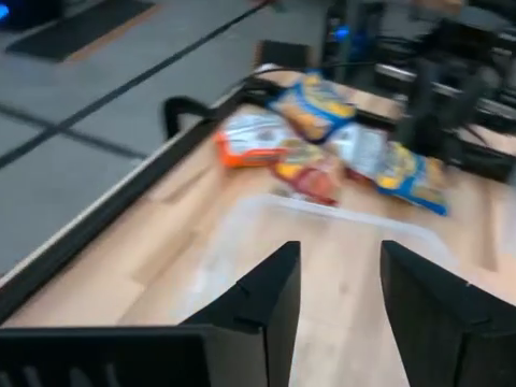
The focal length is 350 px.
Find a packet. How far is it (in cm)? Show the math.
Location: (411, 178)
Opposite edges: (383, 165), (444, 188)
Size in the image = √((444 − 383)² + (188 − 165)²) = 65 px
Real size ≈ 11.3 cm
Depth = focal length × real size / size in the image = 350 × 11.3 / 65 = 60.8 cm
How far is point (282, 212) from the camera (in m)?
0.52
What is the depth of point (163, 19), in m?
3.31
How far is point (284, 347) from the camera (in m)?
0.08
